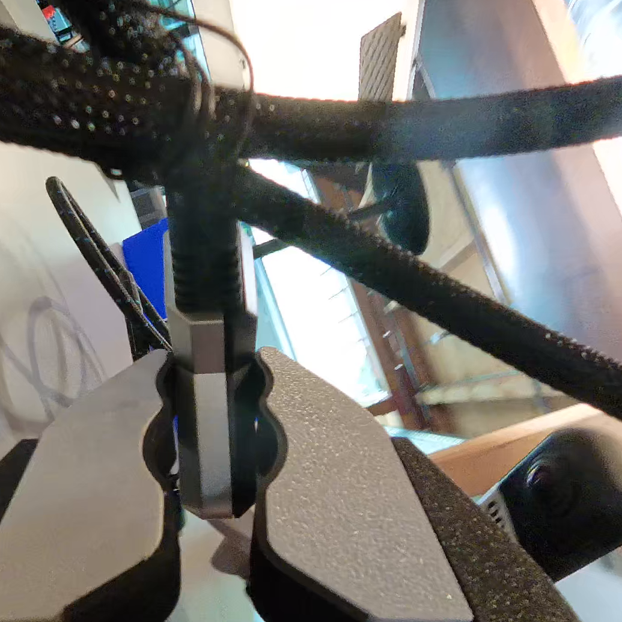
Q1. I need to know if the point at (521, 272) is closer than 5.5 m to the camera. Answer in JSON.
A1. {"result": true}

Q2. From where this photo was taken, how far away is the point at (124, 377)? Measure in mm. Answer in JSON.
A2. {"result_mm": 104}

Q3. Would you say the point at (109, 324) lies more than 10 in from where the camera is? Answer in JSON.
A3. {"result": true}

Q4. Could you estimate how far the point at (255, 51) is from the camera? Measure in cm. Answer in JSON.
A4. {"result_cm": 77.4}

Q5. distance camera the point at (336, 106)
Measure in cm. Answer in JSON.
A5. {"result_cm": 7.6}

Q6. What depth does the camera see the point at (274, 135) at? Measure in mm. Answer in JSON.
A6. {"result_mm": 69}

